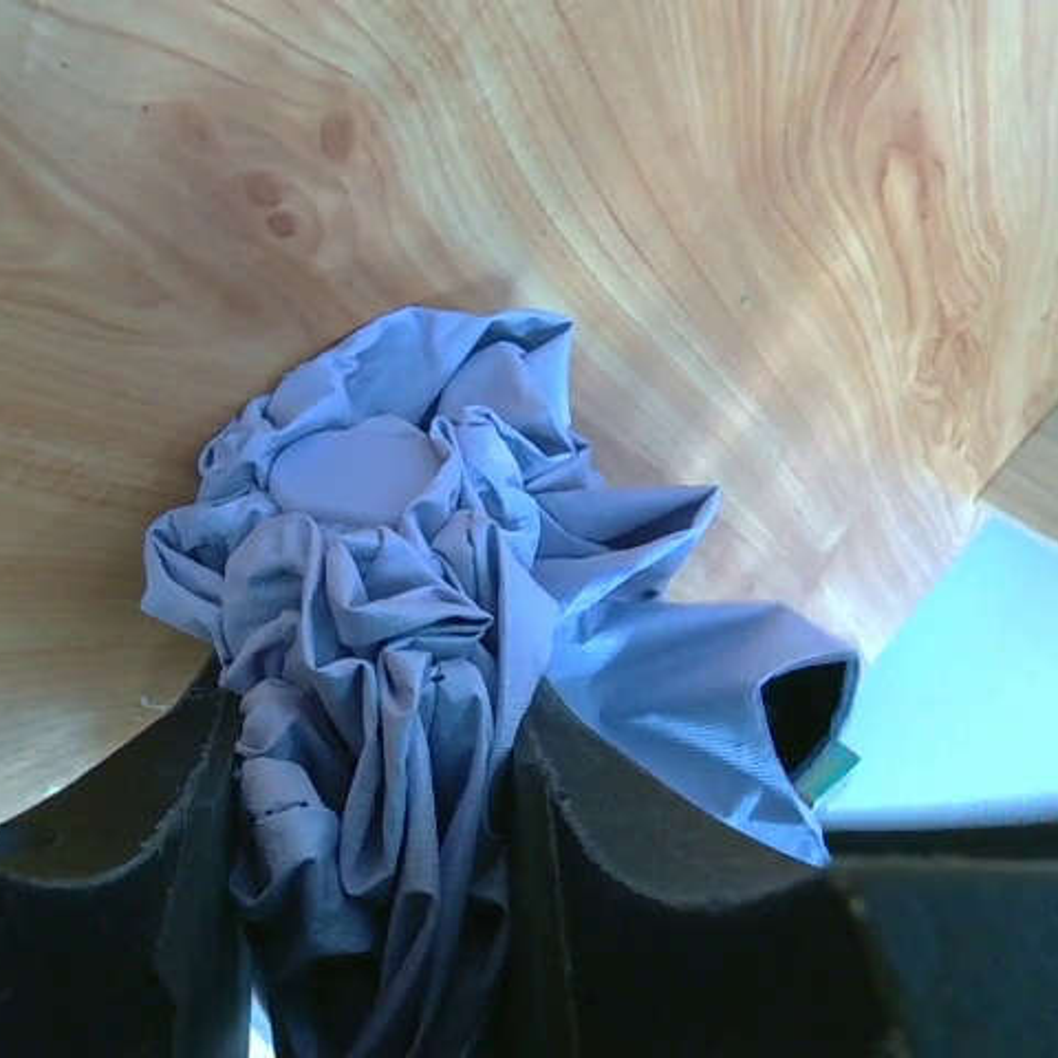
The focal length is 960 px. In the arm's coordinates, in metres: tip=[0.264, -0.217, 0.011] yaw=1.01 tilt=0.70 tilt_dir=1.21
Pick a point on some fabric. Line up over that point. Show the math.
Fabric: at (406, 560)
Going straight down, the gripper lands at: (322, 594)
Gap right in the image ≈ -0.009 m, after correcting for the viewing angle (in raw pixels, the point is right of the landing spot)
Gap up in the image ≈ 0.037 m
Image right, in the arm's axes = (cos(yaw), sin(yaw)) = (cos(1.01), sin(1.01)) = (0.532, 0.847)
Image up, in the arm's axes = (-sin(yaw), cos(yaw)) = (-0.847, 0.532)
Move = gap right × image right + gap up × image up = -0.009 × (0.532, 0.847) + 0.037 × (-0.847, 0.532) = (-0.036, 0.012) m
Target = tip + move = (0.264, -0.217) + (-0.036, 0.012) = (0.228, -0.205) m
Distance to move = √((-0.036)² + 0.012²) = 0.038 m
Lined up already (within 0.02 m)? 0.038 ≥ 0.02, so no
